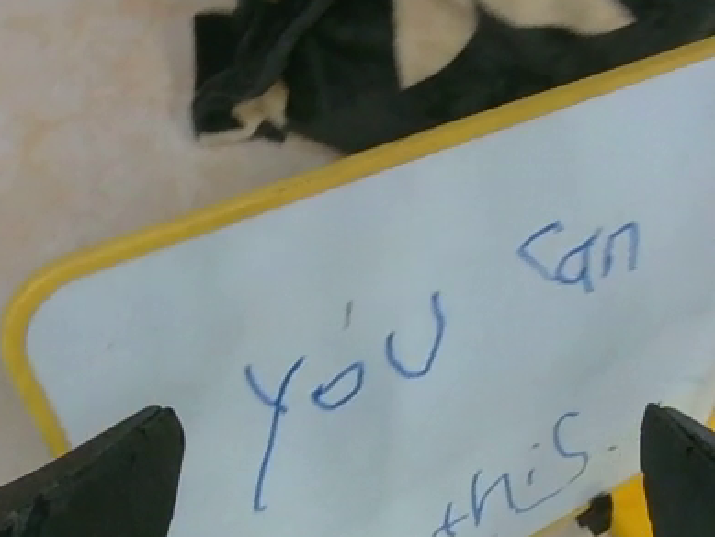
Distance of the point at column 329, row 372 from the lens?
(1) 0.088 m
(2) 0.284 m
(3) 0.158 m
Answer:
2
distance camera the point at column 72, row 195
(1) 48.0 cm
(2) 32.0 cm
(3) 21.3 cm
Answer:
1
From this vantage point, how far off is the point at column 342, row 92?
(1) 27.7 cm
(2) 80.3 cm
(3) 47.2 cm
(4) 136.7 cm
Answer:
3
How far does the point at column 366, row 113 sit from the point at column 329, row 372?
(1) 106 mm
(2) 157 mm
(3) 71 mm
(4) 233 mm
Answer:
4
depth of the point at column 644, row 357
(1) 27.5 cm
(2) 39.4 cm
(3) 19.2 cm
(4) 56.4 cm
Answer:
2
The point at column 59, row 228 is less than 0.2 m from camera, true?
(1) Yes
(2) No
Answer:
2
